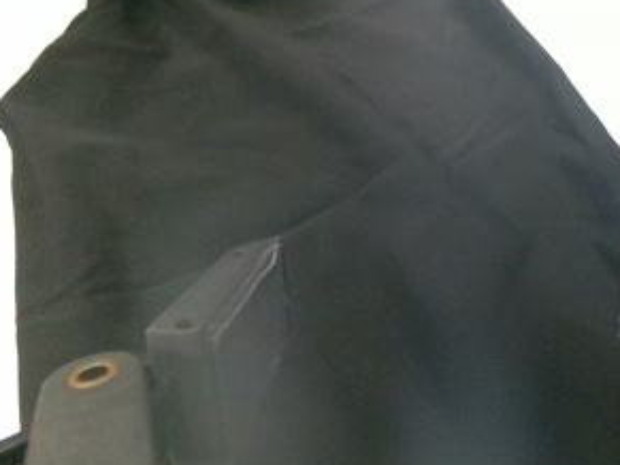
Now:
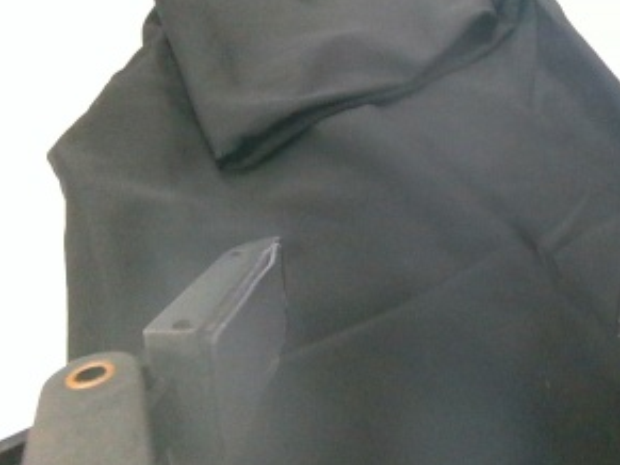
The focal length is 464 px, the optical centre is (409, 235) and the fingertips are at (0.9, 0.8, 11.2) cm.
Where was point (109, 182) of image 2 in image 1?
[54, 132]
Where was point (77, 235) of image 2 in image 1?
[25, 184]
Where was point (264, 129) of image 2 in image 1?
[200, 74]
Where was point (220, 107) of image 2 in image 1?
[169, 54]
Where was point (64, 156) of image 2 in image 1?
[11, 112]
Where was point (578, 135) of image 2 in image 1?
[477, 64]
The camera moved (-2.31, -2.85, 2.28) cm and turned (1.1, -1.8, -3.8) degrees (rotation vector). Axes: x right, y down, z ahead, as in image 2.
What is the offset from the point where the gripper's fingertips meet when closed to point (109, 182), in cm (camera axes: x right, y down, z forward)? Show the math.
Match in image 1: (54, 132)
Lens distortion: small
Corrected for the turn = (54, 132) rotated by (-1.1, 1.8, 3.8) degrees = (85, 121)
Disparity in y = 121 - 182 = -61 px
Pixels from centre = 121 - 235 = -114 px
Depth = (focal length · move down - pixels from centre · move ahead) / disparity = (464 · (-2.85) - (-114) · 2.28) / (-61) = (-1322.4 - (-259.92)) / (-61) = -1062.48 / (-61) = 17.4 cm
Right of the camera ≈ -11.4 cm
Down from the camera ≈ -2.0 cm
From the fingertips = (right, down, depth) - fingertips = (-11.4, -2.0, 17.4) - (0.9, 0.8, 11.2) = (-12.3, -2.8, 6.2) cm
Is that point where the fingertips would close? no
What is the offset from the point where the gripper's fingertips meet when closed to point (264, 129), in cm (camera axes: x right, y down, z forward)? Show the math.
Match in image 1: (200, 74)
Lens distortion: small
Corrected for the turn = (200, 74) rotated by (-1.1, 1.8, 3.8) degrees = (229, 73)
Disparity in y = 73 - 129 = -56 px
Pixels from centre = 73 - 235 = -162 px
Depth = (focal length · move down - pixels from centre · move ahead) / disparity = (464 · (-2.85) - (-162) · 2.28) / (-56) = (-1322.4 - (-369.36)) / (-56) = -953.04 / (-56) = 17.0 cm
Right of the camera = (x - centre x) · depth / focal length = (264 - 409) · 17.0 / 464 = -5.3 cm
Down from the camera = (y - centre y) · depth / focal length = (129 - 235) · 17.0 / 464 = -3.9 cm
From the fingertips = (right, down, depth) - fingertips = (-5.3, -3.9, 17.0) - (0.9, 0.8, 11.2) = (-6.2, -4.7, 5.8) cm
Is that point where the fingertips would close? no
